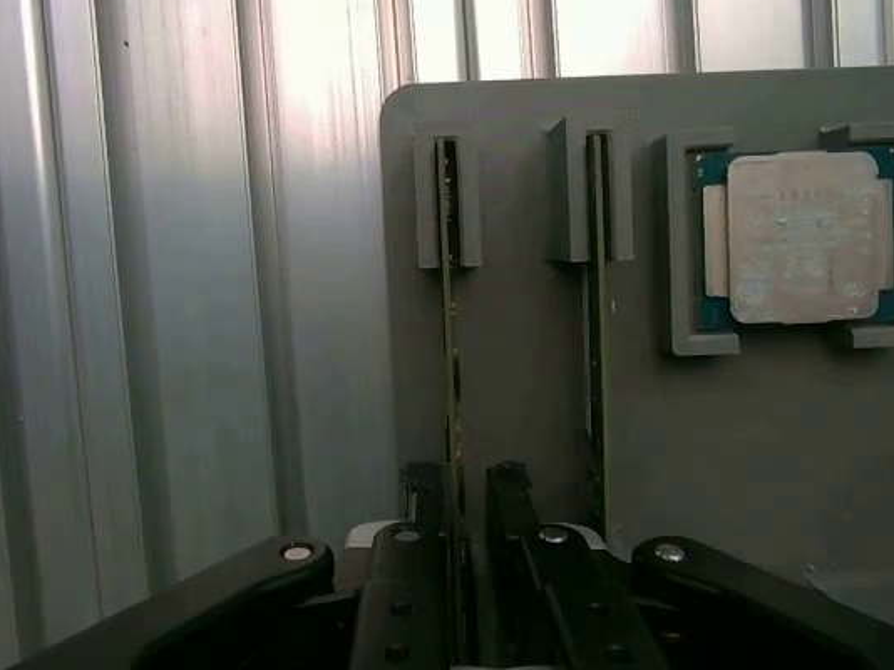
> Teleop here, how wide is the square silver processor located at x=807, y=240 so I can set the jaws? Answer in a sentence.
Width-wise, the square silver processor located at x=807, y=240 comes in at 4.3 cm.
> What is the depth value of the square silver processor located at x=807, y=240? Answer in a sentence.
From where the picture was taken, the square silver processor located at x=807, y=240 is about 16.5 cm away.
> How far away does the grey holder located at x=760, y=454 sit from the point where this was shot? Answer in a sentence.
In camera coordinates, the grey holder located at x=760, y=454 has a depth of 18.2 cm.
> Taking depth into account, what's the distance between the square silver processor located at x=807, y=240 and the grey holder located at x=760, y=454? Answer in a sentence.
The direct distance between the square silver processor located at x=807, y=240 and the grey holder located at x=760, y=454 works out to 6.1 cm.
